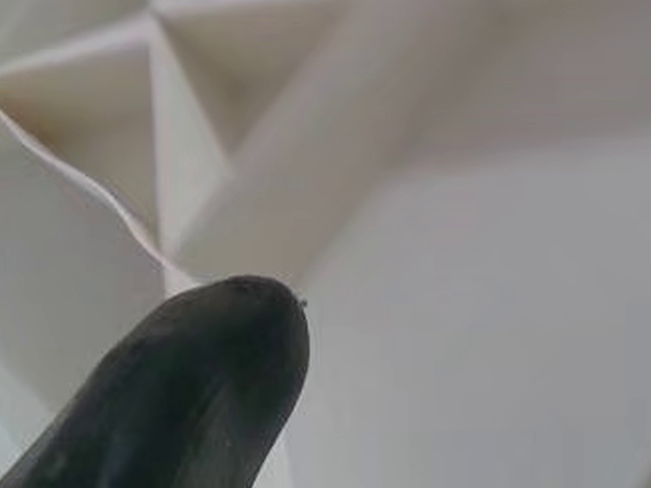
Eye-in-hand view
### Please tell me the depth of the surface at 84,421 as seen from the camera. Measure in centimeters.
6.7 cm

### What's the distance to the surface at 128,485 from the camera position (centimeters)?
6.2 cm

### Of the surface at 78,475 and the surface at 245,352, which is a longer way from the camera?
the surface at 245,352

### What's the camera depth reading for the surface at 221,292 (centimeters)?
9.2 cm

